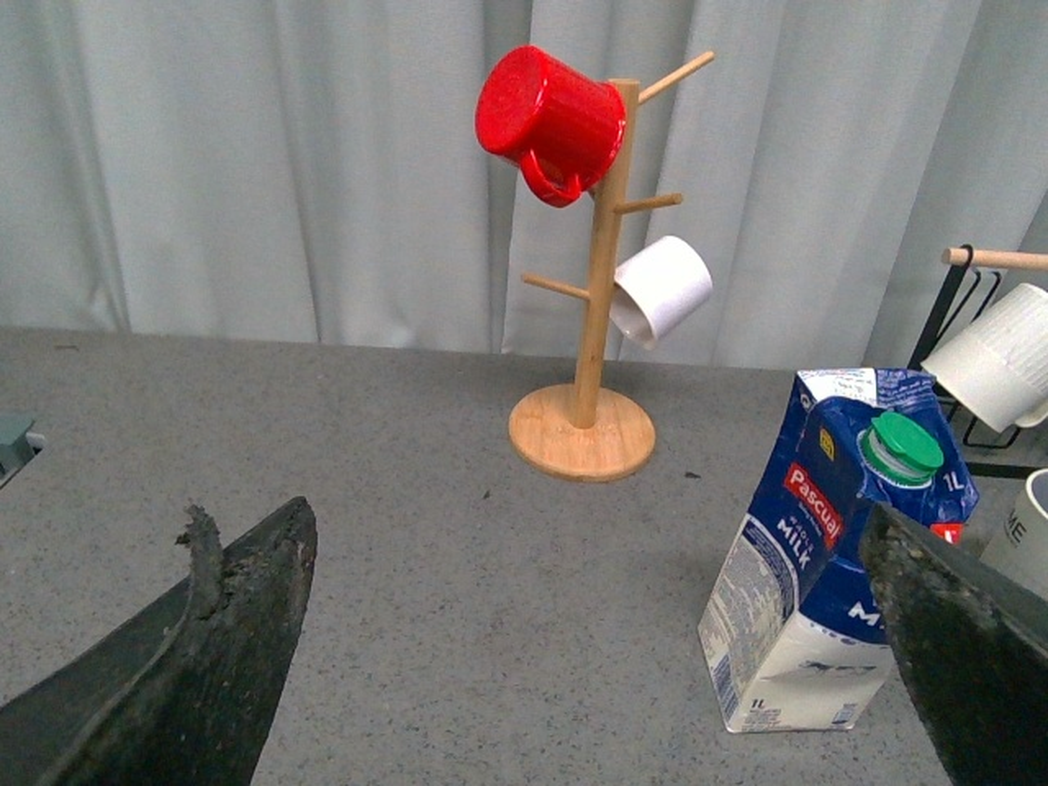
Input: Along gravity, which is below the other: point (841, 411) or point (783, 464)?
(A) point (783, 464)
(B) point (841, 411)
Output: A
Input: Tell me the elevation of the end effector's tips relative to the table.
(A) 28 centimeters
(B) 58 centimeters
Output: A
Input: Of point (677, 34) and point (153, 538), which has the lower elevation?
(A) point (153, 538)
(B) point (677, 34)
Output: A
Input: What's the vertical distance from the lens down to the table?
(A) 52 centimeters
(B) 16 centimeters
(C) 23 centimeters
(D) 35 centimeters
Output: D
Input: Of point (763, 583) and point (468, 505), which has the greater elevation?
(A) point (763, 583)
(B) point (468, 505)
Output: A
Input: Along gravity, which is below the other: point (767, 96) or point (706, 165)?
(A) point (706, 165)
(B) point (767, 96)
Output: A
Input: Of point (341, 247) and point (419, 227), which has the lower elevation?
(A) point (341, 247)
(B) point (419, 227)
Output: A
